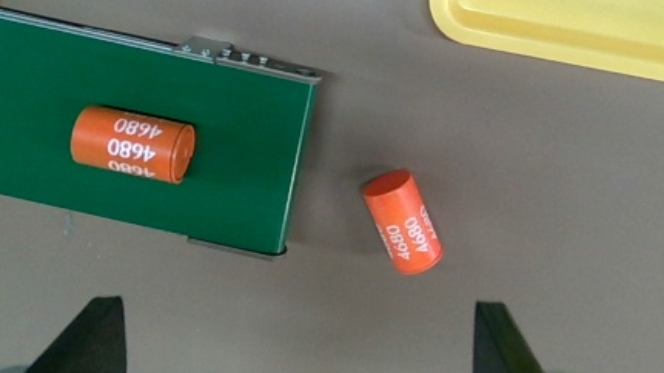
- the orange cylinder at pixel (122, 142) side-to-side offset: 15.3 centimeters left
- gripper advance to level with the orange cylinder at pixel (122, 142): 28.6 centimeters
